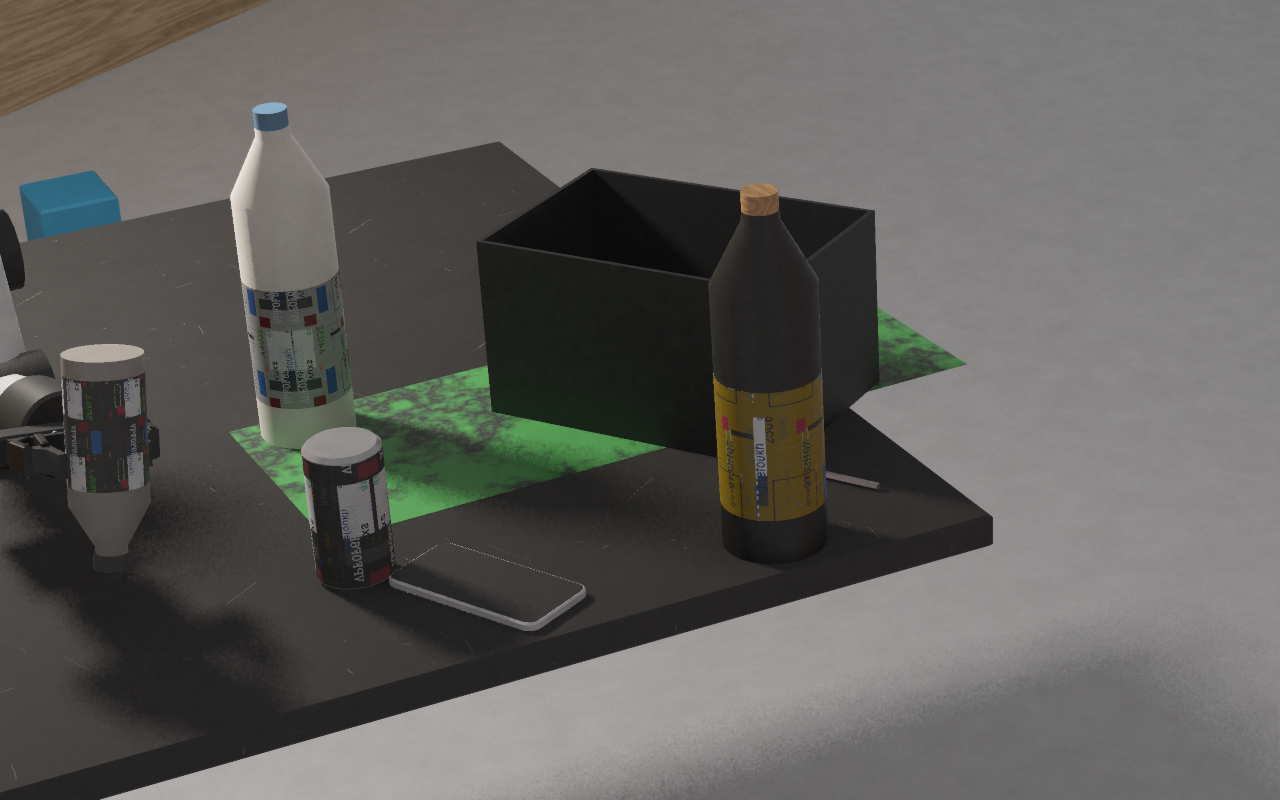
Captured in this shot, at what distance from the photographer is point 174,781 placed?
378.3cm

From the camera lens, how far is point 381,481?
2.312 meters

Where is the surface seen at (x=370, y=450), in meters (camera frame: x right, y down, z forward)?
(-0.217, 0.041, 2.296)

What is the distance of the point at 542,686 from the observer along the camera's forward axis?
3.947m

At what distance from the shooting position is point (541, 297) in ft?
8.359

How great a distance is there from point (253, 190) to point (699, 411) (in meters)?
0.436

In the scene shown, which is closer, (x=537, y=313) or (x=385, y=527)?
(x=385, y=527)

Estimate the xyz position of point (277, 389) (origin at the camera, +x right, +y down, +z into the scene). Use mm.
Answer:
(-327, -9, 2565)

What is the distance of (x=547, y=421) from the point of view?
2.603 meters

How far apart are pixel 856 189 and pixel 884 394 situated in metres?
0.950

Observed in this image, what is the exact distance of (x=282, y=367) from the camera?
2553 mm

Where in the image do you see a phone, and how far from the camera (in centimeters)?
(488, 586), 231.3 centimeters

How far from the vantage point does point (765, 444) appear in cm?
228.8

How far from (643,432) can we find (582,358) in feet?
0.282

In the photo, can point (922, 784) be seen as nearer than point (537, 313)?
No

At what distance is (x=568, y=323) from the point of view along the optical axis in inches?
100.15

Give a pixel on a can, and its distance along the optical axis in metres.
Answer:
(348,508), 2.300 metres

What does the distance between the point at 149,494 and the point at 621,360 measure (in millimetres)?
473

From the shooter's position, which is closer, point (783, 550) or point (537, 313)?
point (783, 550)
